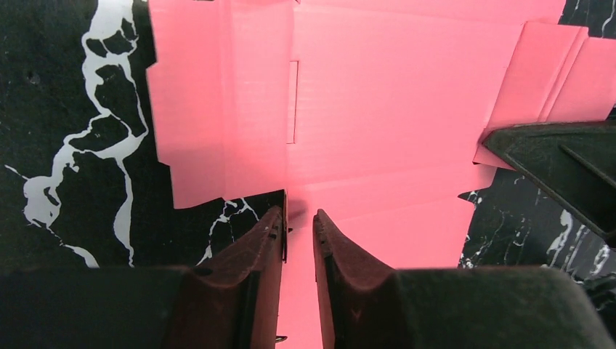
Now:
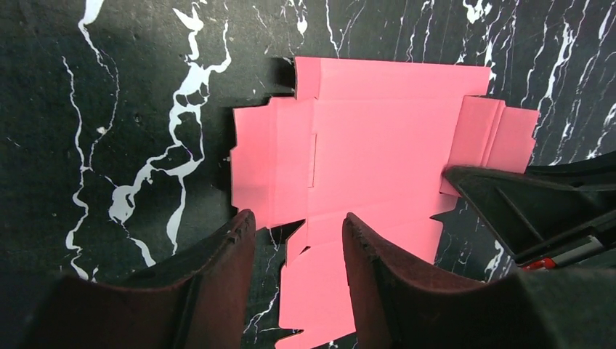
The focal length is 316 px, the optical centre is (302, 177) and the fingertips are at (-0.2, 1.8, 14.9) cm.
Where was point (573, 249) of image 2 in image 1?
out of view
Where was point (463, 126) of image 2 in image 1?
[518, 70]
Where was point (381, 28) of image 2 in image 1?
out of view
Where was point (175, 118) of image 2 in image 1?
[92, 75]
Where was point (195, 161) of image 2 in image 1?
[135, 136]
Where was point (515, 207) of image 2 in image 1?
[594, 168]
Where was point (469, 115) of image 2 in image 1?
[529, 52]
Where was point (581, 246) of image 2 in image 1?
out of view
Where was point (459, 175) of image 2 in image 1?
[506, 140]
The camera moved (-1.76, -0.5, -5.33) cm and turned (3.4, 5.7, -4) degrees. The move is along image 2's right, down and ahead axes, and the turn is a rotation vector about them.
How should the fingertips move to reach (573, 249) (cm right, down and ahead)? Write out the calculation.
In image 1: out of view, so can't triangulate
Depth by eye: about 20.5 cm
Right of the camera: about 17.9 cm
Down from the camera: about 4.8 cm
From the fingertips = (right, down, depth) - fingertips = (17.9, 4.8, 20.5) - (-0.2, 1.8, 14.9) = (18.1, 3.0, 5.6) cm
Between the fingers? no
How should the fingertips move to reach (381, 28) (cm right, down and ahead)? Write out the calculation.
In image 1: out of view, so can't triangulate
Depth by eye: about 18.9 cm
Right of the camera = (x - centre x) * depth / focal length = (381 - 302) * 18.9 / 316 = 4.7 cm
Down from the camera = (y - centre y) * depth / focal length = (28 - 177) * 18.9 / 316 = -8.9 cm
From the fingertips = (right, down, depth) - fingertips = (4.7, -8.9, 18.9) - (-0.2, 1.8, 14.9) = (4.9, -10.7, 4.0) cm
Between the fingers? no
